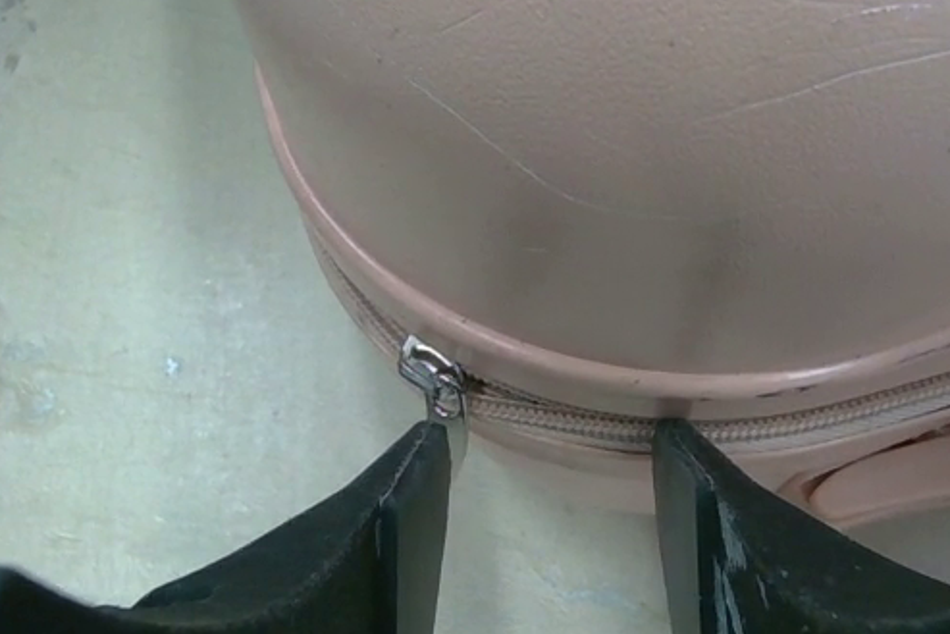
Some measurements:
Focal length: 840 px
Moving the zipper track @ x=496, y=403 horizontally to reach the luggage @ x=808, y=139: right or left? Right.
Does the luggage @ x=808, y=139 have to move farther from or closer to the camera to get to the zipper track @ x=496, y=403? Farther.
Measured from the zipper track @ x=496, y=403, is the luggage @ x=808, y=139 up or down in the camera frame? Up.
